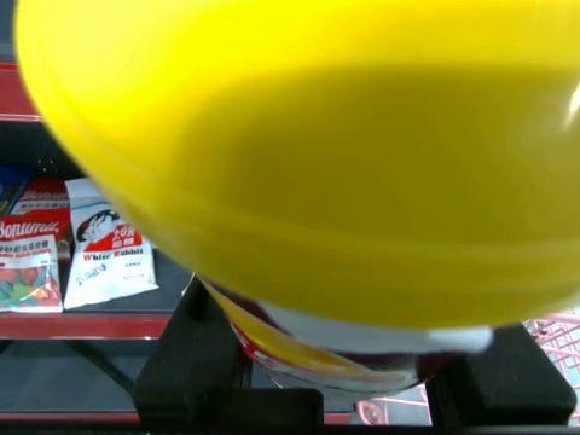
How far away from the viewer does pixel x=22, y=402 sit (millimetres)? approximately 889 mm
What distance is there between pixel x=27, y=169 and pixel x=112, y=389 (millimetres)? approximately 517 mm
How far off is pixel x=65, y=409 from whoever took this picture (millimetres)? approximately 868 mm
